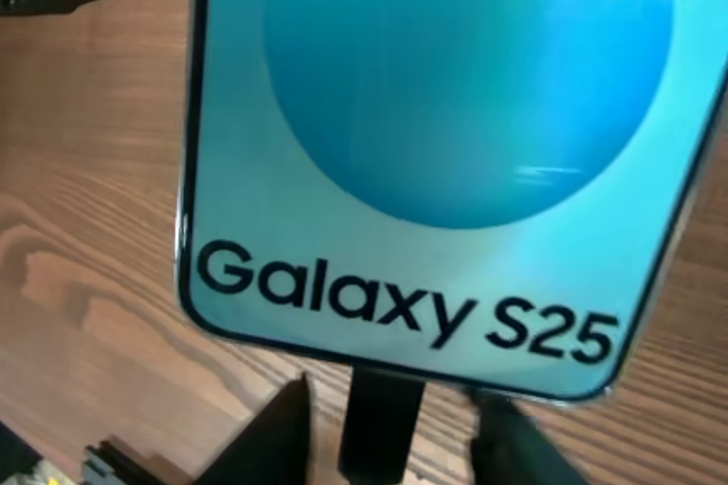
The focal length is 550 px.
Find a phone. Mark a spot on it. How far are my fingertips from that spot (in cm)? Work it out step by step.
Where the fingertips would meet: at (394, 406), depth ≈ 9.5 cm
Phone: at (465, 58), depth ≈ 6.8 cm
Ahead = object depth - fingertip depth = 6.8 - 9.5 = -2.7 cm
Right of the fingertips ≈ 0.9 cm
Down from the fingertips ≈ -5.3 cm
Straight-line distance = √(ahead² + right² + down²) = √((-2.7)² + 0.9² + (-5.3)²) = 6.0 cm
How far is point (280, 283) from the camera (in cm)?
7.8
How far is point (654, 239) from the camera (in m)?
0.07
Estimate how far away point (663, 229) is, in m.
0.07
